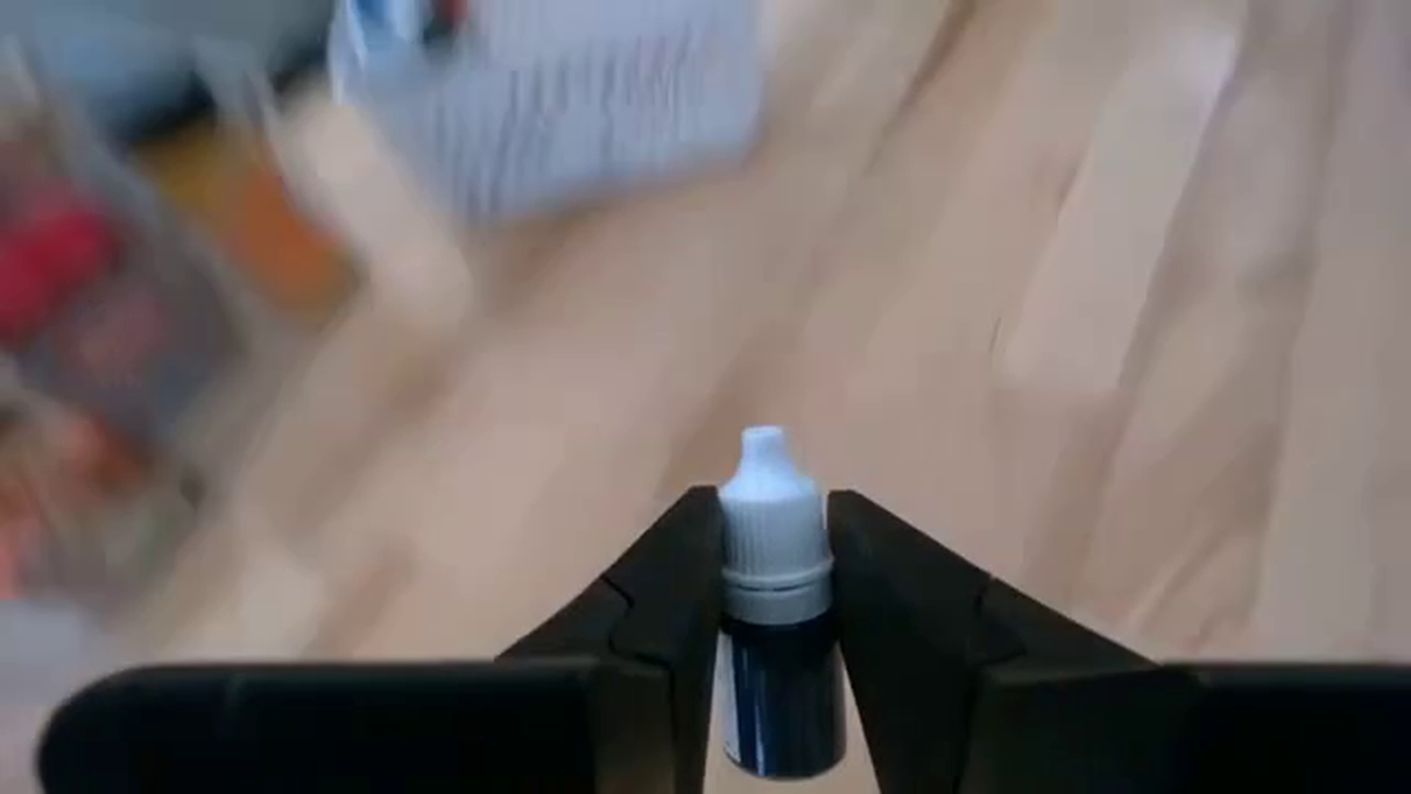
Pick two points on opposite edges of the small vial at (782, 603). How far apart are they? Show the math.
True size: about 1.3 cm
Endpoints: (724, 608), (830, 599)
Size in pixels = sqrt((830 - 724)^2 + (608 - 599)^2) = 106 px
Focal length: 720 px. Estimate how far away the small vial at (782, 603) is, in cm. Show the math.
Depth = focal length * true size / size in pixels = 720 * 1.3 / 106 = 8.8 cm
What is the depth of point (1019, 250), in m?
0.285
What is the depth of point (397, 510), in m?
0.261
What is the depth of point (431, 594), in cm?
24.2
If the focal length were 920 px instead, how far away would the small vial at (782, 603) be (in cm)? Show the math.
Depth = focal length * true size / size in pixels = 920 * 1.3 / 106 = 11.3 cm
